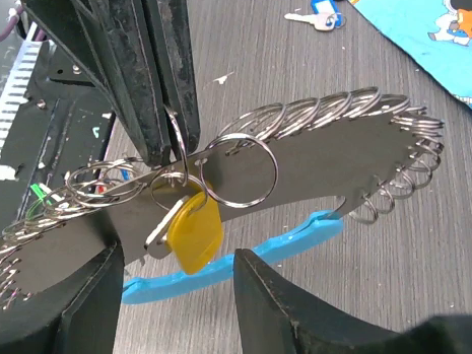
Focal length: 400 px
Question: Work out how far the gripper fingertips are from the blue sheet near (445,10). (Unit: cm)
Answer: 42.3 cm.

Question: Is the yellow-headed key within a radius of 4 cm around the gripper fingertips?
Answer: Yes.

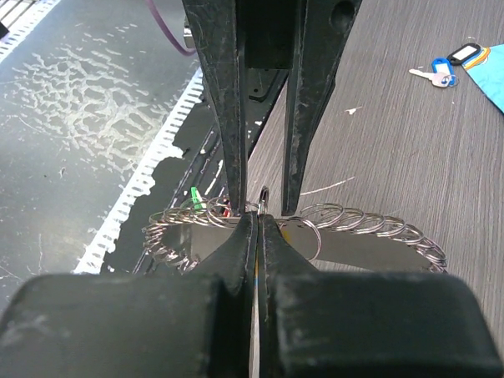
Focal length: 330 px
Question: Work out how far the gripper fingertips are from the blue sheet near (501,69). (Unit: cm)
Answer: 44.9 cm.

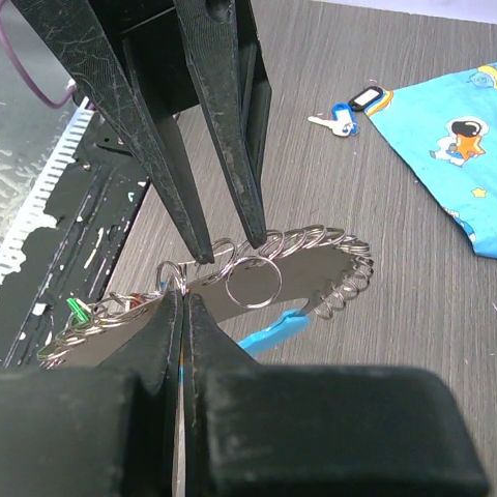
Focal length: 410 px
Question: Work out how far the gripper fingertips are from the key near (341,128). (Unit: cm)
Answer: 41.7 cm.

